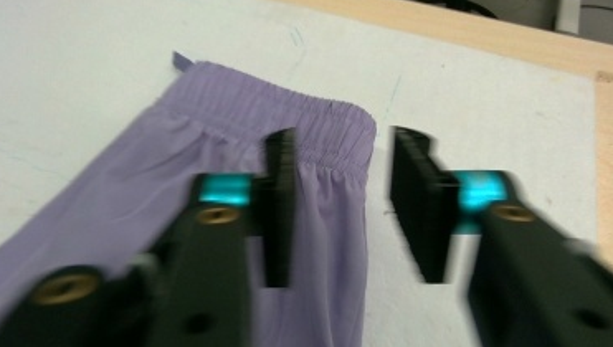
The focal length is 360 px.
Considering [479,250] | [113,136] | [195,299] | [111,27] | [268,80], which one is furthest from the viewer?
[111,27]

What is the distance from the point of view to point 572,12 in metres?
1.196

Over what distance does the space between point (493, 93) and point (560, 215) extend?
0.287 feet

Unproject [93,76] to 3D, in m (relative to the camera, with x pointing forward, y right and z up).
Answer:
(0.239, -0.140, 0.064)

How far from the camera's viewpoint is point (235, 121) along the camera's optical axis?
0.173 metres

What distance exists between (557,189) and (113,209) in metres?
0.226

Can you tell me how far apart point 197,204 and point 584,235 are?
0.625 feet

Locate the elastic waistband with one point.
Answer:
(313,119)

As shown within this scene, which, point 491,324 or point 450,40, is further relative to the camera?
point 450,40

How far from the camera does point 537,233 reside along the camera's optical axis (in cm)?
6.8

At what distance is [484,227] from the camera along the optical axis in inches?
2.89

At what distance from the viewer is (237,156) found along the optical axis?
0.169 m

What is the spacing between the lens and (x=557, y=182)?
191 millimetres

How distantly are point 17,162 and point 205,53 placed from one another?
0.129 meters

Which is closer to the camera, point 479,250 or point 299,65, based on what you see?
point 479,250

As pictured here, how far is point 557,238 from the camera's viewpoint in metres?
0.066

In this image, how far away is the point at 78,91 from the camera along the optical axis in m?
0.232

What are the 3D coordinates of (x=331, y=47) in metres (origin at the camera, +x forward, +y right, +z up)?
(0.252, 0.017, 0.089)
